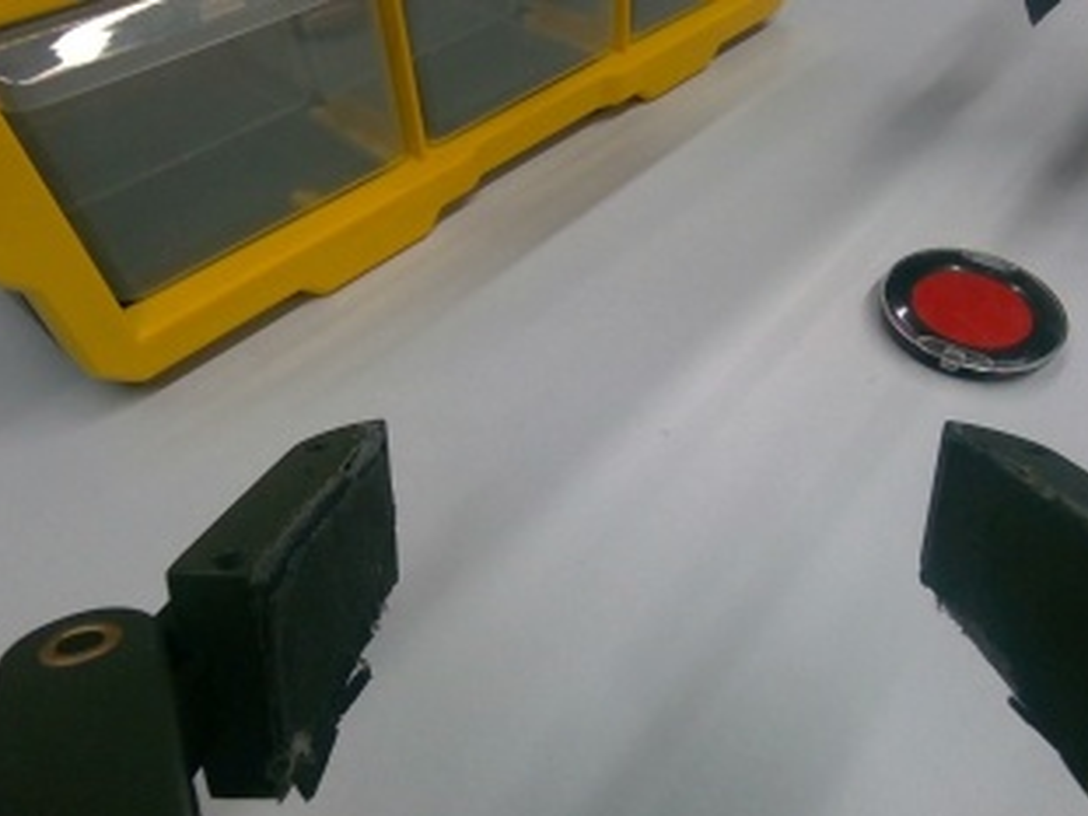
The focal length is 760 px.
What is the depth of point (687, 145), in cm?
34.6
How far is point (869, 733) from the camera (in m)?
0.18
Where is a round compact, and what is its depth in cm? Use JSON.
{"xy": [974, 313], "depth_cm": 26.2}
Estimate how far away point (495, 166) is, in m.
0.33
